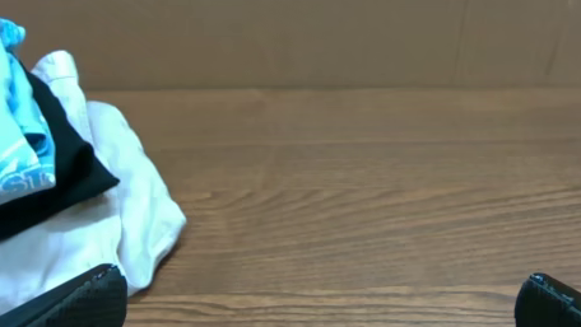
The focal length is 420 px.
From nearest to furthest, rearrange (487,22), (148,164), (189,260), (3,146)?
(3,146), (189,260), (148,164), (487,22)

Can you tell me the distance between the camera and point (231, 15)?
1.868ft

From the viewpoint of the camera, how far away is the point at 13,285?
0.273 meters

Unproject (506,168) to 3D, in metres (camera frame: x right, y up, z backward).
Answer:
(0.230, -0.006, -0.422)

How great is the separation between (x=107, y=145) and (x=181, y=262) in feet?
0.460

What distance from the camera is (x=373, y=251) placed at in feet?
1.096

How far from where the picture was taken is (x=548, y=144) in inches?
18.01

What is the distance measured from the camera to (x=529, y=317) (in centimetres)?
8.9

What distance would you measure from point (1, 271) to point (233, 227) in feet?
0.525

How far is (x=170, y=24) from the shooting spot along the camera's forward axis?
582 millimetres

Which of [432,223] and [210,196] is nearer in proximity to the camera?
[432,223]

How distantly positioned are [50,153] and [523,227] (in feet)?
1.201

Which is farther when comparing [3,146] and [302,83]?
[302,83]

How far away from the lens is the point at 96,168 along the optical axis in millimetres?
313

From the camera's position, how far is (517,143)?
1.519 feet

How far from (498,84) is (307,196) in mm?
394

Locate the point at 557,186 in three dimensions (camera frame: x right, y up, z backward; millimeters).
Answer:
(265, -23, -390)

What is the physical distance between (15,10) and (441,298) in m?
0.645

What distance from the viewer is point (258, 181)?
0.422 metres

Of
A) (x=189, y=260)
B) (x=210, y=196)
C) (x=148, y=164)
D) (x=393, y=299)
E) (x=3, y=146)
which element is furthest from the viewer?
(x=210, y=196)

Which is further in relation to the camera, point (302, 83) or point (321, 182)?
point (302, 83)

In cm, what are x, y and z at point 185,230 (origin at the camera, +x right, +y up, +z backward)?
(-8.9, -5.7, -36.5)

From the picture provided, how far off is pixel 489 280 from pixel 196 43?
482 mm
